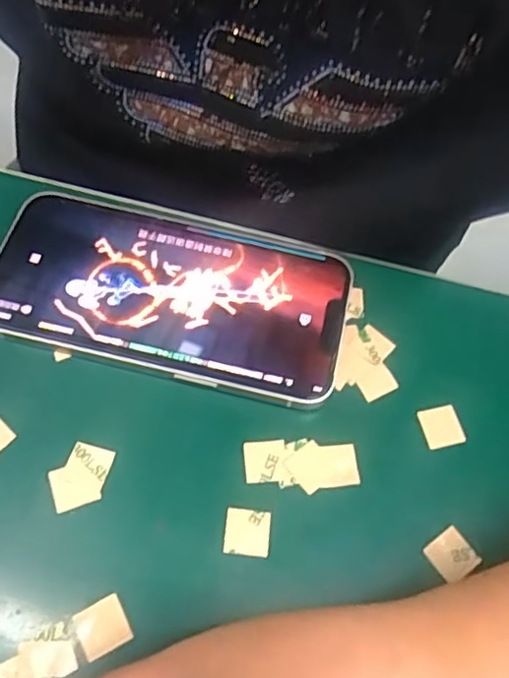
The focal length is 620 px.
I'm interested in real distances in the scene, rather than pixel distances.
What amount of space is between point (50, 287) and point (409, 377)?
14.9 centimetres

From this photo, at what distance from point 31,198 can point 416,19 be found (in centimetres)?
17.2

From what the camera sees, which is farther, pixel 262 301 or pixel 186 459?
pixel 262 301

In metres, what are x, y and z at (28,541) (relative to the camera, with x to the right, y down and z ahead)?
(-0.077, 0.069, 0.211)

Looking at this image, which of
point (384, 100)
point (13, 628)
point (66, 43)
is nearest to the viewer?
point (13, 628)

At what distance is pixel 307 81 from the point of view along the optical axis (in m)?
0.232

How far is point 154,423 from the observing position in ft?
0.757

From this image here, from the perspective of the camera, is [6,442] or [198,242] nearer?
[6,442]

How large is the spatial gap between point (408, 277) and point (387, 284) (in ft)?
0.037

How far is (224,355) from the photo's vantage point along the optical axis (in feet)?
0.787

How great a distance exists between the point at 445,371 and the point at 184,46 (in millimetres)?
171

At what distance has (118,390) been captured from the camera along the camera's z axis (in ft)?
0.773

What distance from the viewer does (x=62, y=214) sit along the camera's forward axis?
26.7cm

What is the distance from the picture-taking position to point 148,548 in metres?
0.213

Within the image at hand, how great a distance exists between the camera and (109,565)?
20.9cm

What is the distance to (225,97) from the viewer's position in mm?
259

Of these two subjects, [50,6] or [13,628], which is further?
[50,6]

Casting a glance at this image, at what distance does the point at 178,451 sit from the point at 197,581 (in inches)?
1.77

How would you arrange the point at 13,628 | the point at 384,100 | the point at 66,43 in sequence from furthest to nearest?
the point at 66,43, the point at 384,100, the point at 13,628

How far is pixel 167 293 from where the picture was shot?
0.825 ft

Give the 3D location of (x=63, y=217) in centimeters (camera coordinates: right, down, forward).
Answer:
(-8.2, -5.2, 26.6)

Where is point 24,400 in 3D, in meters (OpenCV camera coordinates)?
(-0.087, 0.023, 0.234)

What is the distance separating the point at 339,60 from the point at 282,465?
14.7 cm
